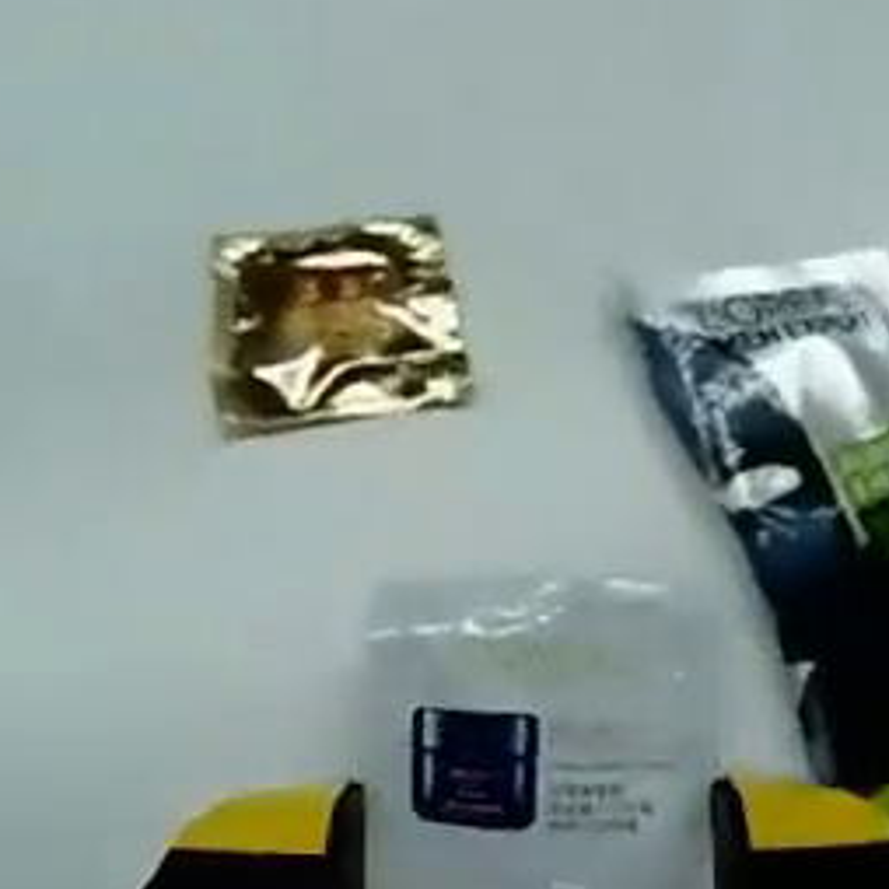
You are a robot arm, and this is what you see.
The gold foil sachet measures 6.4 centimetres across.
